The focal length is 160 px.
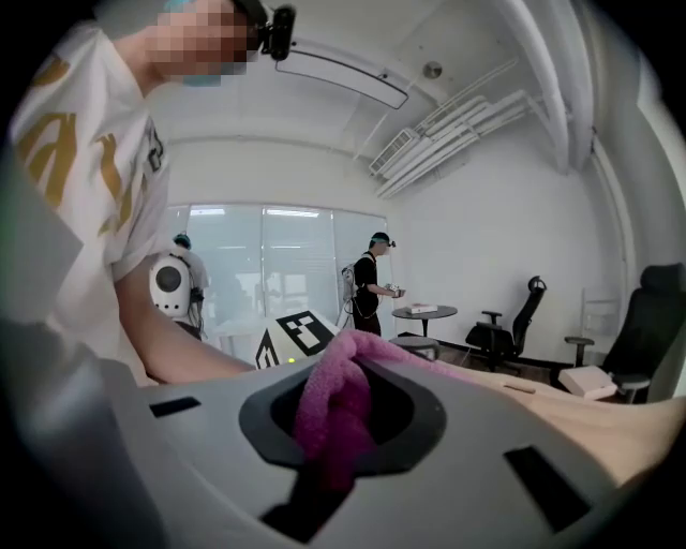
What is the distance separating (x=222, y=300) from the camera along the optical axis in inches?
70.76

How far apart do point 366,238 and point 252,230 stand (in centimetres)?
176.8

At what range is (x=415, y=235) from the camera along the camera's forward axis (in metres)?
2.576

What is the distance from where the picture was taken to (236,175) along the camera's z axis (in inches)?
74.15

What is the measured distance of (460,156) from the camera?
1693 millimetres

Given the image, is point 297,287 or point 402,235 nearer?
point 297,287

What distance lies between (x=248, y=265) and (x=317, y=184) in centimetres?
163.1

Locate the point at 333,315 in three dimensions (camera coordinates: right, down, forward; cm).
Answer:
(-19.7, 61.8, 238.8)

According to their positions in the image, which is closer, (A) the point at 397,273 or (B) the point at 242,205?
(B) the point at 242,205

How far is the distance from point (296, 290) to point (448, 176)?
2.777 meters

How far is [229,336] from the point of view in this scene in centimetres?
180.2

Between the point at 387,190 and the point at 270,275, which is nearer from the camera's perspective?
the point at 270,275

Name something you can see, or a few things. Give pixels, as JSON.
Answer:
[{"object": "purple cloth", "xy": [334, 409]}]

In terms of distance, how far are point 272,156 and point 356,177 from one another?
147.8cm

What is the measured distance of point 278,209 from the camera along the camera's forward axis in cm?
214.9

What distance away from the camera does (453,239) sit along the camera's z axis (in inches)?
77.25

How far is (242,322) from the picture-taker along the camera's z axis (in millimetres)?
1890

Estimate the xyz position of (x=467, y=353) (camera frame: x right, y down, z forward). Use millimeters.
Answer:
(1504, 977, 1618)
